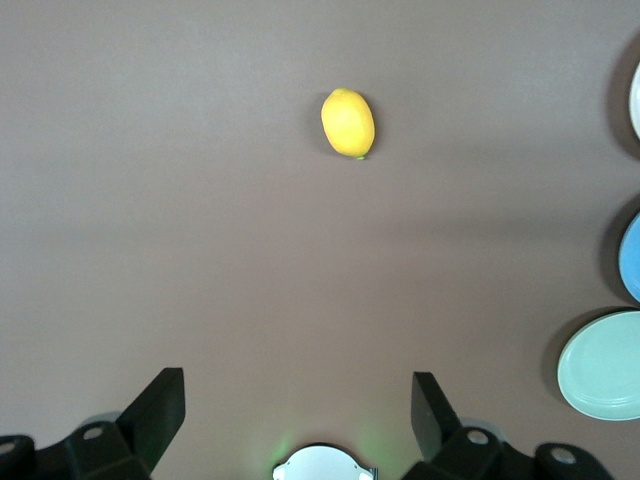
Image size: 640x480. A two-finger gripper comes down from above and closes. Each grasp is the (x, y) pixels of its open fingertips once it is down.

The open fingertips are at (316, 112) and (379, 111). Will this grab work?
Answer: Yes

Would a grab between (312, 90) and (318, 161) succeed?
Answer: No

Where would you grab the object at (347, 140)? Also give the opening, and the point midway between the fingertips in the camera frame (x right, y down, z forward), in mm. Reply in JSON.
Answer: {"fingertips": [[316, 125], [380, 121]], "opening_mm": 84, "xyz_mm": [33, -158, 505]}

